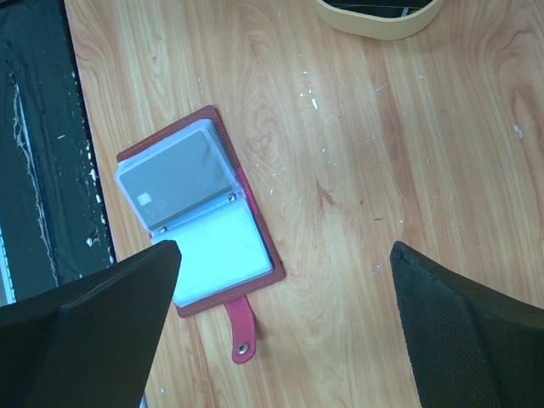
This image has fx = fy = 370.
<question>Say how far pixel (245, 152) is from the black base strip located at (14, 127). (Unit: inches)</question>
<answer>9.3 inches</answer>
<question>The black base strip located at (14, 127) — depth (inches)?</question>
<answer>14.5 inches</answer>
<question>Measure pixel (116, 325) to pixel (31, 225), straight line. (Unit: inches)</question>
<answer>13.0 inches</answer>
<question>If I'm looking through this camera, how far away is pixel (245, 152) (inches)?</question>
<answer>12.2 inches</answer>
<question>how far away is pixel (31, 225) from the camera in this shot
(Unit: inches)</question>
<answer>14.6 inches</answer>
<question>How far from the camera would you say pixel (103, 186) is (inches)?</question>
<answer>13.8 inches</answer>
